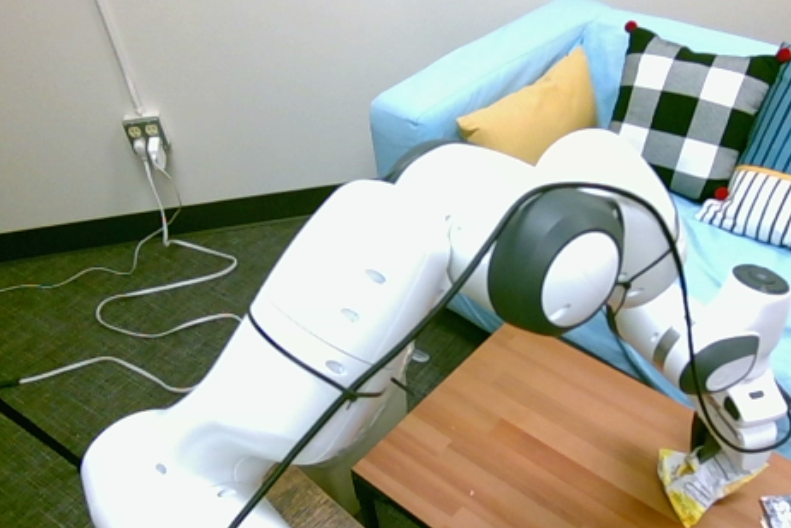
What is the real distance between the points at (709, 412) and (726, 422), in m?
0.04
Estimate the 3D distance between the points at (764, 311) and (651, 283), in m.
0.25
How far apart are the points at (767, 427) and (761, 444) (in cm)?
2.3
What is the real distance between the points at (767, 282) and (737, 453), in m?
0.24
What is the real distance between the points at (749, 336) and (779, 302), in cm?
5.3
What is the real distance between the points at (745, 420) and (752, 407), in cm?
2.0
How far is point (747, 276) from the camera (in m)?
0.76
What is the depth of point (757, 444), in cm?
83.6
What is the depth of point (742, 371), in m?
0.77
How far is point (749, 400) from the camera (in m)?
0.83
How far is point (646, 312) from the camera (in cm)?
79.6
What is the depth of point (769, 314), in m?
0.76
